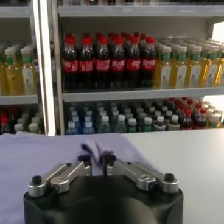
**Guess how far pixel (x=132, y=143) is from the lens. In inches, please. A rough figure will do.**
15 in.

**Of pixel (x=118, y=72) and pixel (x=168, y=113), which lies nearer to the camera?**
Pixel (x=118, y=72).

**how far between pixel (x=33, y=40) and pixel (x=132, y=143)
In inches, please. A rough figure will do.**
22 in.

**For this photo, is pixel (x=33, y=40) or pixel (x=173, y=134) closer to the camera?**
Pixel (x=173, y=134).

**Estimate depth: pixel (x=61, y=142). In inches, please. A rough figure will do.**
15 in.

